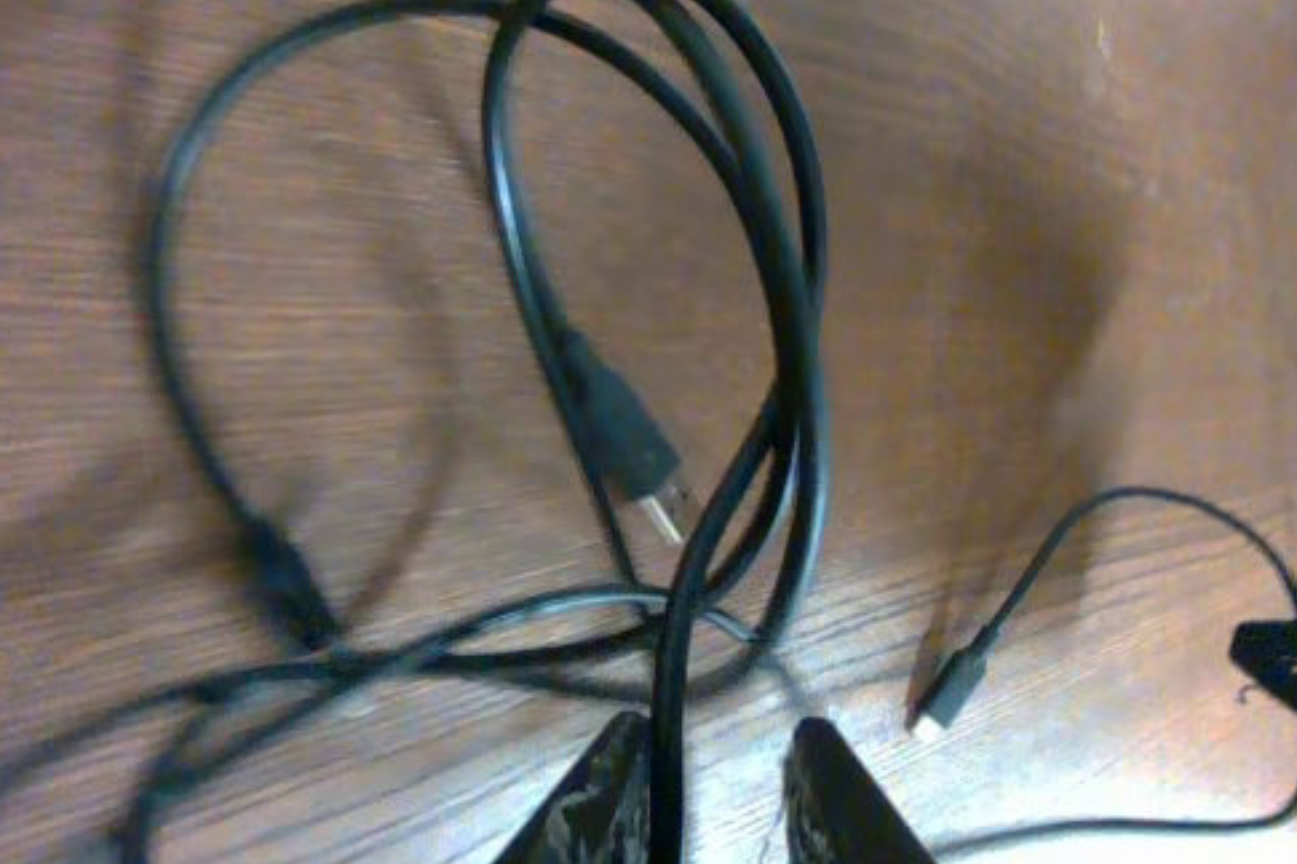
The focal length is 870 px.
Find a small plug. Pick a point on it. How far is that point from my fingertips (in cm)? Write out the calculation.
Where the fingertips would meet: pixel (731, 761), depth ≈ 9.5 cm
Small plug: pixel (961, 675), depth ≈ 27.7 cm
Ahead = object depth − fingertip depth = 27.7 − 9.5 = 18.2 cm
Right of the fingertips ≈ 7.1 cm
Down from the fingertips ≈ 3.7 cm
Distance = √(ahead² + right² + down²) = √(18.2² + 7.1² + 3.7²) = 19.9 cm
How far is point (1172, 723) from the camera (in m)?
0.403
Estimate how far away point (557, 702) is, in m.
0.186
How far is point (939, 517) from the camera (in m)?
0.273
